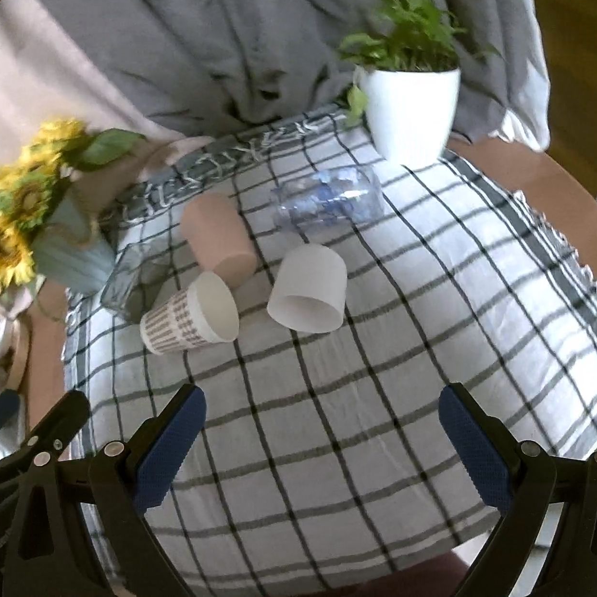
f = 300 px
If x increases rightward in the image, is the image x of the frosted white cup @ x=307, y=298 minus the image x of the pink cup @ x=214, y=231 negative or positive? positive
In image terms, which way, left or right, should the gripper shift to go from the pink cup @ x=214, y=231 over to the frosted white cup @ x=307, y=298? right
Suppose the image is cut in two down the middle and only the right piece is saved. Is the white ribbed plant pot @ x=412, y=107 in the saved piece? yes
